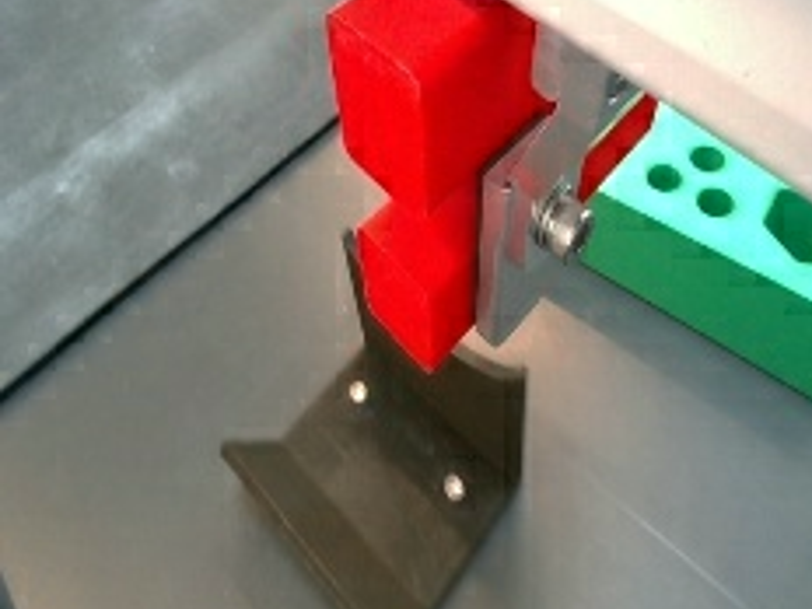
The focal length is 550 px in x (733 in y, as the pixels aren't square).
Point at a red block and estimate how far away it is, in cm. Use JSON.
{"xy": [418, 271], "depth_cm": 12.3}
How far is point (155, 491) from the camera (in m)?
0.319
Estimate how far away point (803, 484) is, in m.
0.285
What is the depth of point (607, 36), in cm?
7.4
